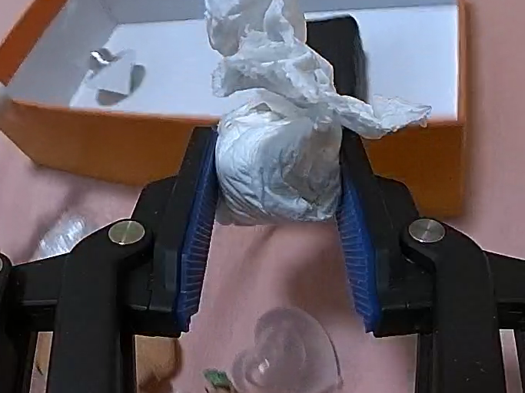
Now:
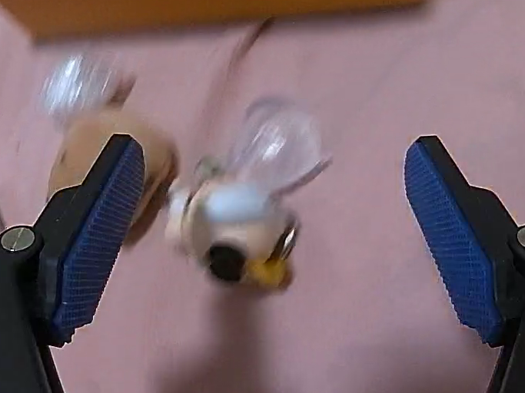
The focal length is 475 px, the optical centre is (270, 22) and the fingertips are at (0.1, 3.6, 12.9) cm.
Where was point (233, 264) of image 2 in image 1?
out of view
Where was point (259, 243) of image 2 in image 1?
out of view
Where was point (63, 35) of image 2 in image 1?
[65, 170]
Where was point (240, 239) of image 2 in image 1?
out of view
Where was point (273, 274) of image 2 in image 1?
out of view
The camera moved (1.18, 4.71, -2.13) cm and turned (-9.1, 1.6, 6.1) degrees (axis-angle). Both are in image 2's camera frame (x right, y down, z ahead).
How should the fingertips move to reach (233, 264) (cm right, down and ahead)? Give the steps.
Same point in image 1: out of view, so can't triangulate
Depth ~ 12.7 cm
Right of the camera ~ -1.1 cm
Down from the camera ~ 7.2 cm
From the fingertips = (right, down, depth) - fingertips = (-1.1, 7.2, 12.7) - (0.1, 3.6, 12.9) = (-1.2, 3.6, -0.2) cm
Between the fingers? no
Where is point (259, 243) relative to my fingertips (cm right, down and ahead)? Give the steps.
Same point in image 1: out of view, so can't triangulate
Depth ~ 13.3 cm
Right of the camera ~ -0.4 cm
Down from the camera ~ 6.7 cm
From the fingertips = (right, down, depth) - fingertips = (-0.4, 6.7, 13.3) - (0.1, 3.6, 12.9) = (-0.5, 3.1, 0.4) cm
Between the fingers? no
